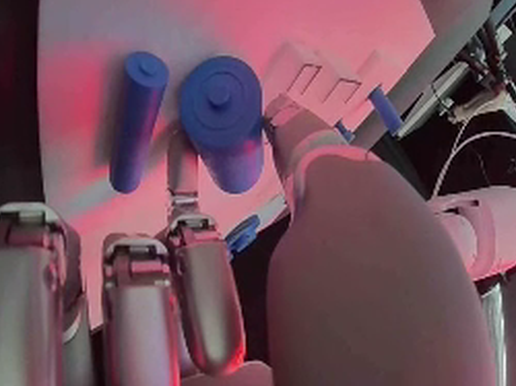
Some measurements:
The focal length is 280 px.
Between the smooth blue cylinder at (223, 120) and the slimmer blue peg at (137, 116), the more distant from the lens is the smooth blue cylinder.
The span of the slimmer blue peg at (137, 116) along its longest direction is 5.0 cm.
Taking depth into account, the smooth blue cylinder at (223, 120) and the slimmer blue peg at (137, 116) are 3.8 cm apart.
